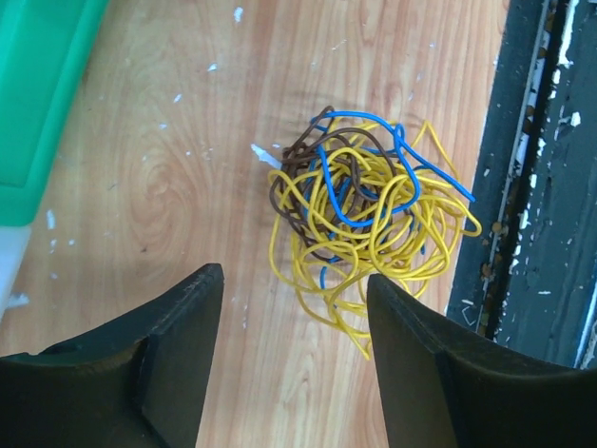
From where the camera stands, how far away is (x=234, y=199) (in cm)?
20.1

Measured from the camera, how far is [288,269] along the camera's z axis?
0.702ft

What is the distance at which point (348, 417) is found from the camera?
0.786 ft

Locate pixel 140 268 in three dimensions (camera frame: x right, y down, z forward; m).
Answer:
(-0.076, 0.022, 0.197)

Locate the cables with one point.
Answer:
(366, 209)

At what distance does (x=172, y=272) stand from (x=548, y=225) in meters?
0.219

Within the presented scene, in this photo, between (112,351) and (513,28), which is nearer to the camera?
(112,351)

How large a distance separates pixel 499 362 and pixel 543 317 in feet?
0.735

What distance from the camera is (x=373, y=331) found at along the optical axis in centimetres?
13.4

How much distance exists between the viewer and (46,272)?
0.188 m

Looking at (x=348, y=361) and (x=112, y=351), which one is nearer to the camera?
(x=112, y=351)

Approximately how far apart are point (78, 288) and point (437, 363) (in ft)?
0.575

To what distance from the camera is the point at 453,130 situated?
0.220 meters

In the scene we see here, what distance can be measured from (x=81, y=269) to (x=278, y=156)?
10.7 cm

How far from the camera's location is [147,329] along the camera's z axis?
0.289 ft

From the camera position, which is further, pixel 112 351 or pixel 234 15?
pixel 234 15

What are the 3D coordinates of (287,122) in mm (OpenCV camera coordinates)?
(-5, -49, 199)

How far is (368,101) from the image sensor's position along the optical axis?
206 millimetres
